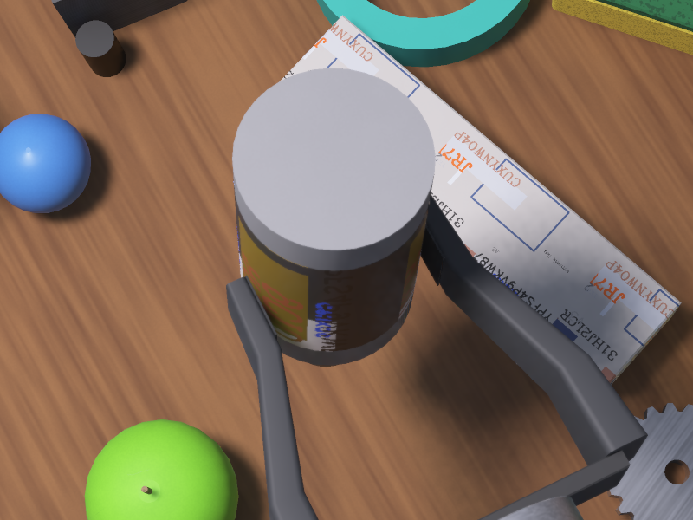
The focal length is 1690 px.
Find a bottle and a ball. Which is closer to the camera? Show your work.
Bottle: pixel (333, 210), depth: about 48.8 cm
Ball: pixel (42, 163), depth: about 70.6 cm
Depths: 48.8 < 70.6
Answer: bottle
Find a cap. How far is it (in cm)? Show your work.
Pixel: (100, 48)
Endpoints: (85, 59), (116, 38)
Size in the image = sqrt((116 - 85)^2 + (59 - 38)^2) = 37 px
Real size: about 1.6 cm
Distance from the camera = focal length * real size / size in the image = 1690 * 1.6 / 37 = 73.1 cm
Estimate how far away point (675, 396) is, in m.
0.709
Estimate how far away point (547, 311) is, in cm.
68.6
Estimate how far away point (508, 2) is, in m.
0.725
